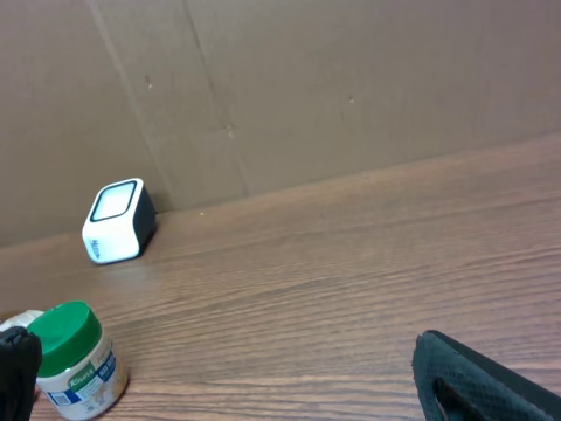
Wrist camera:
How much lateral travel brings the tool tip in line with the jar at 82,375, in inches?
Just about 4.9 in left.
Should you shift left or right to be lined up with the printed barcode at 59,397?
Left.
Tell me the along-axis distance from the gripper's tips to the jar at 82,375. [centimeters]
Looks like 15.0 cm.
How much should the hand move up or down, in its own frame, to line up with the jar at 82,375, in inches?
Move the gripper 7.1 in down.
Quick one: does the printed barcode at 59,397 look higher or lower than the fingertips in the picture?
In the picture, the printed barcode at 59,397 appears lower than the fingertips.
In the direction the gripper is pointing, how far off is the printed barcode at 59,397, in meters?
It's 0.145 m.
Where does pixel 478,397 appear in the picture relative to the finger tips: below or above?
Pixel 478,397 appears below the finger tips in the picture.
